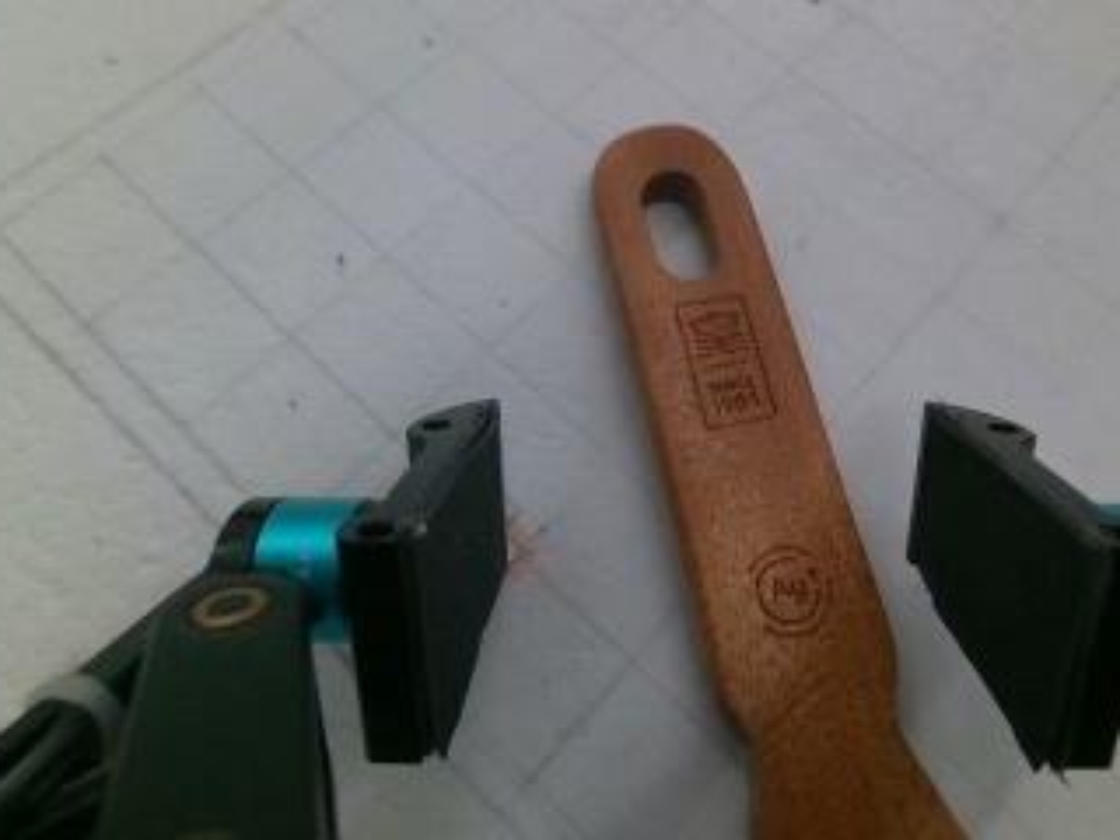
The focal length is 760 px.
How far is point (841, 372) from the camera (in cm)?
12.2
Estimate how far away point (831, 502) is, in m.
0.10
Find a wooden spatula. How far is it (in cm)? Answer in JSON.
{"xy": [754, 509], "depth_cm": 10.4}
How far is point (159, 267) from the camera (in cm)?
11.9
